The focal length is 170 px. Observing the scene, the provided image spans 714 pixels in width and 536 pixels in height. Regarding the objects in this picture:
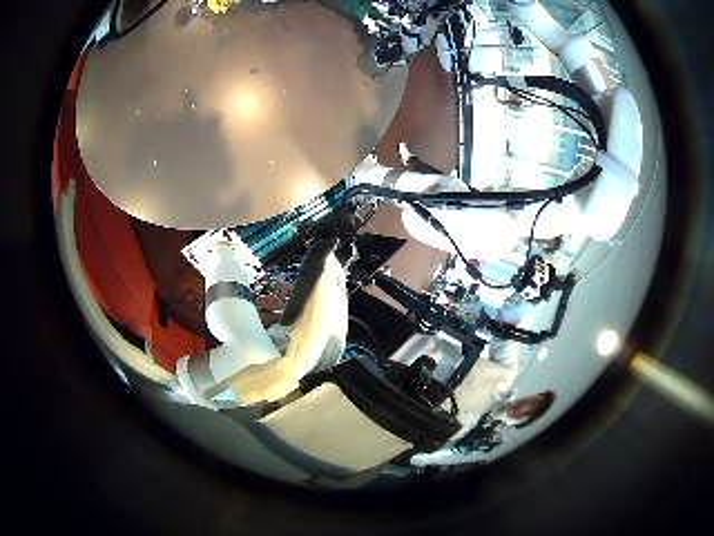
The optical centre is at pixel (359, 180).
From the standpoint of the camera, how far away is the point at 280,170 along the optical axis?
30.0 cm

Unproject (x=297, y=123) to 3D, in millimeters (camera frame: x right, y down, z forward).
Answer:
(-118, -110, 301)

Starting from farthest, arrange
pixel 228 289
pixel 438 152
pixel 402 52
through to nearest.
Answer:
pixel 438 152, pixel 402 52, pixel 228 289

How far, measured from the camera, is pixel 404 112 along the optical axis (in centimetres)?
165.6

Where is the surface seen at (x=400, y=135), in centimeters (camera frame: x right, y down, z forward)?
(41.9, -48.0, 168.1)

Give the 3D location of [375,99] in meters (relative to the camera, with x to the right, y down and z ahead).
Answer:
(0.041, -0.211, 0.406)

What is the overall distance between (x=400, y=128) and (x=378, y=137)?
1337mm

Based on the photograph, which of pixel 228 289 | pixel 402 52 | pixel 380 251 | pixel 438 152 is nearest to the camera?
pixel 228 289

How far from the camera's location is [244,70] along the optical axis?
21.2cm

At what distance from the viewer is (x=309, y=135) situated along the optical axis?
1.053 feet

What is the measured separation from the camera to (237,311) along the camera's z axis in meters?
0.17

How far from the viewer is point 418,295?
2.020 ft

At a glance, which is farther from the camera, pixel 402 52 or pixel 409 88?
pixel 409 88

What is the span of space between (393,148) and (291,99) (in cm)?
146.7

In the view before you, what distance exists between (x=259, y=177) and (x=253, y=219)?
8.3cm

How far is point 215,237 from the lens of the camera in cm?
27.9

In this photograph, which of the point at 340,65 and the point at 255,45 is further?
the point at 340,65

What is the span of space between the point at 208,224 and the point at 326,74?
36.5 centimetres

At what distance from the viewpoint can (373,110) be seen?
1.352 ft

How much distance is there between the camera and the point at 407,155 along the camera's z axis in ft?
5.80

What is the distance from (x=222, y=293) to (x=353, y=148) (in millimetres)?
395

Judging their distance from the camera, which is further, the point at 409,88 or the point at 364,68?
the point at 409,88

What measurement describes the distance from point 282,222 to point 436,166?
2.39 m
